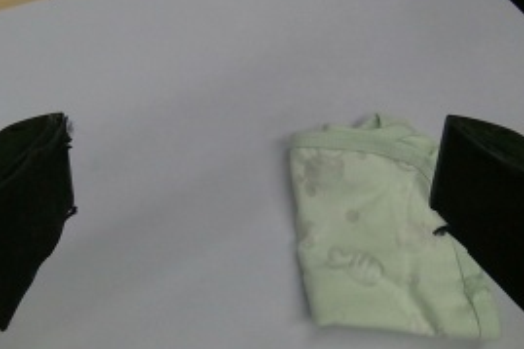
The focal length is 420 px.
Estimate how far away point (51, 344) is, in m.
0.217
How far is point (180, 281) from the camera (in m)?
0.243
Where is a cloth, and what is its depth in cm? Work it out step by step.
Location: (394, 275)
Edge pixels: (361, 125), (407, 330)
Apparent size = sqrt((407 - 361)**2 + (330 - 125)**2) = 210 px
Actual size ~ 12.7 cm
Distance = focal length * actual size / apparent size = 420 * 12.7 / 210 = 25.4 cm
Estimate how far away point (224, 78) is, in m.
0.310
